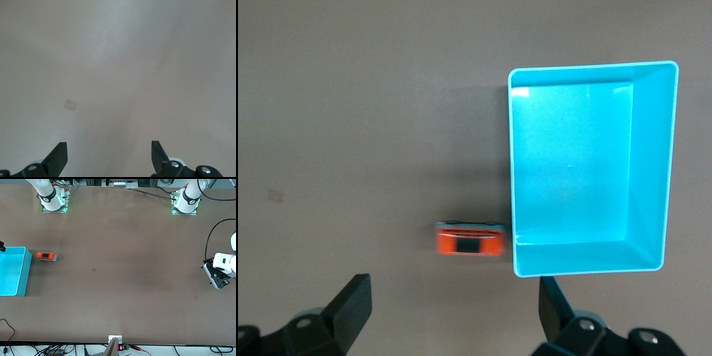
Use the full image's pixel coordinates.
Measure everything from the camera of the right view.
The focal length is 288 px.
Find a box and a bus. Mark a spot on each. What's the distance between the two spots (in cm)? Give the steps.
Box: pixel (649, 171), depth ≈ 47.0 cm
Bus: pixel (471, 240), depth ≈ 47.2 cm
Gap across the image ≈ 31.6 cm
Depth gap = 47.2 − 47.0 = 0.2 cm
Distance = √(gap across the image² + depth gap²) = √(31.6² + 0.2²) = 31.6 cm
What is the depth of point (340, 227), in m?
0.55
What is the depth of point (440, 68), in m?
0.50
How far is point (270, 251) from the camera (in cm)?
56.0
